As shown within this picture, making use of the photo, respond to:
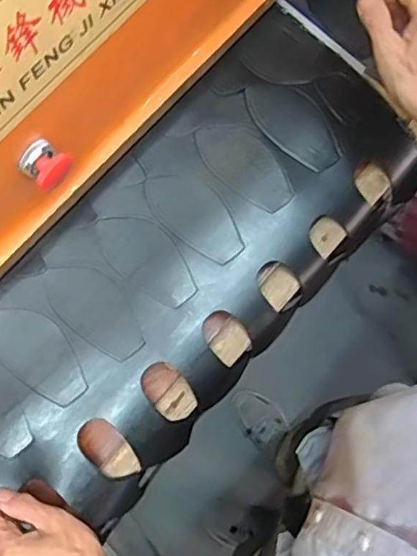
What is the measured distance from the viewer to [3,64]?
351mm

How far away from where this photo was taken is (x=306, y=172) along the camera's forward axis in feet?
2.019

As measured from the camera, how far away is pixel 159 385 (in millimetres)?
604

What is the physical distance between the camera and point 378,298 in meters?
1.600

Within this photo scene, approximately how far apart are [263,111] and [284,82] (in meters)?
0.044

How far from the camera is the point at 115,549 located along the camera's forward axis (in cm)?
141.1

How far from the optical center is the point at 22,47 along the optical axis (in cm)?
35.5

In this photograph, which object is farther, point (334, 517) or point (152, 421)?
point (152, 421)

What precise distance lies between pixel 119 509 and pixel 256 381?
3.070ft

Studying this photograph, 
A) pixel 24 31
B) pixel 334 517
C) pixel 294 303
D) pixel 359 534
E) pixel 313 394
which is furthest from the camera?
pixel 313 394

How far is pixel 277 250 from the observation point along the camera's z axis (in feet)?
1.959

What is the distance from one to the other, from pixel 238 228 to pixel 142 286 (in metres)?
0.116

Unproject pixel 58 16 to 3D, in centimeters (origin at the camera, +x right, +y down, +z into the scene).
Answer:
(-9.8, -17.1, 36.5)

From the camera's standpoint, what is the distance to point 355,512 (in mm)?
416

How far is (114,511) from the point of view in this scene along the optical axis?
0.553m

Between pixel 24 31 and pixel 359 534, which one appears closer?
pixel 24 31

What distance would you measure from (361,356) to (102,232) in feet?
3.548

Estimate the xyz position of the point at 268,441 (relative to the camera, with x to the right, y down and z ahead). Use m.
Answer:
(0.143, 0.395, 1.396)

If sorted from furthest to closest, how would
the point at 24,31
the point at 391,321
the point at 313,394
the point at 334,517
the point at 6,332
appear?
the point at 391,321 > the point at 313,394 > the point at 6,332 > the point at 334,517 > the point at 24,31

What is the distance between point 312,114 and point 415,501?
0.410 m

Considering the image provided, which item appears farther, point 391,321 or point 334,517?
point 391,321

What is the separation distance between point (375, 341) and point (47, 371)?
1.149 metres

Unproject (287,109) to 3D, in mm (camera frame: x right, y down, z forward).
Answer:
(85, -182, 622)
